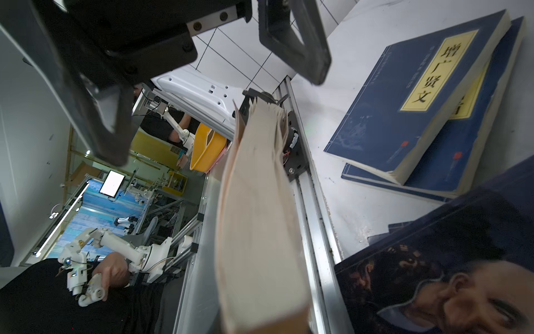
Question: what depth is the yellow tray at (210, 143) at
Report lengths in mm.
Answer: Looks like 782 mm.

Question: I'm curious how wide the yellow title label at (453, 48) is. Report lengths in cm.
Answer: Approximately 2.8 cm.

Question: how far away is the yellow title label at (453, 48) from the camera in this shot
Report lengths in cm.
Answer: I'd estimate 20.8 cm.

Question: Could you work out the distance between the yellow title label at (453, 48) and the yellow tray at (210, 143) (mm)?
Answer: ~713 mm

